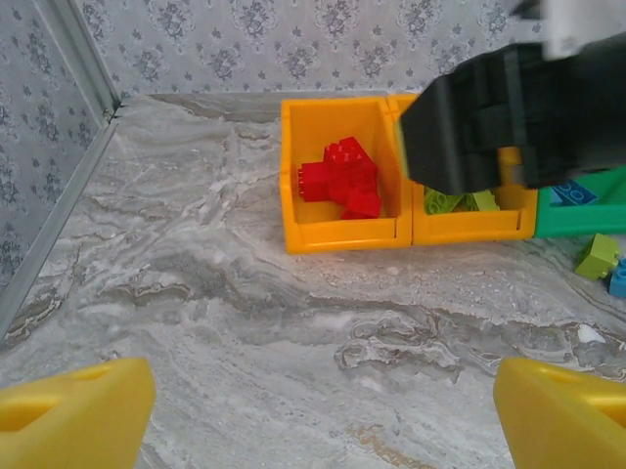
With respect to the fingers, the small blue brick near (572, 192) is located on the right.
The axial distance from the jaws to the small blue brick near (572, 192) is 327 mm.
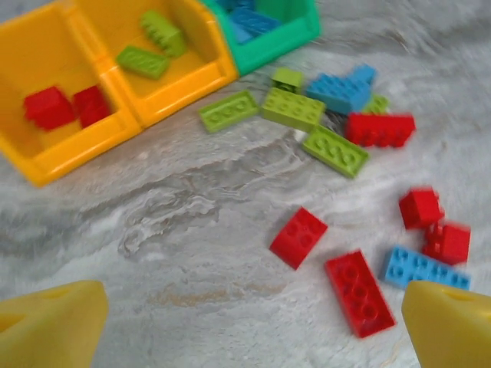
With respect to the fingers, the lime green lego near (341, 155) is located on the right.
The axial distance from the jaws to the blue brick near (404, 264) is 131 mm.
